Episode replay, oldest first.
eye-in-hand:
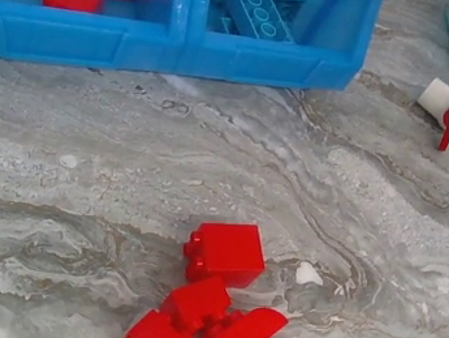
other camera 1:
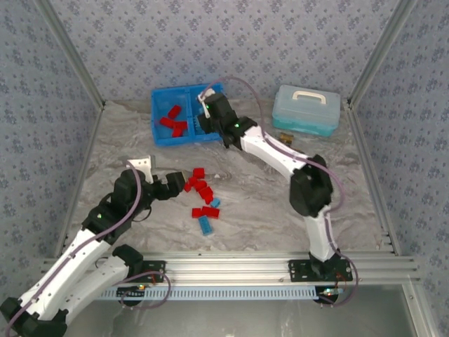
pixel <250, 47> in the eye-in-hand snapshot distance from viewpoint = 38.3 cm
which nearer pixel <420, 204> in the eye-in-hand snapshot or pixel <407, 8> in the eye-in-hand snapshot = pixel <420, 204> in the eye-in-hand snapshot
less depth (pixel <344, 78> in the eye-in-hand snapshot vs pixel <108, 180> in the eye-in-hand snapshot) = pixel <108, 180> in the eye-in-hand snapshot
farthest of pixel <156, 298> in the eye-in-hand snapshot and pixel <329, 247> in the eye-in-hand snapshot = pixel <329, 247> in the eye-in-hand snapshot
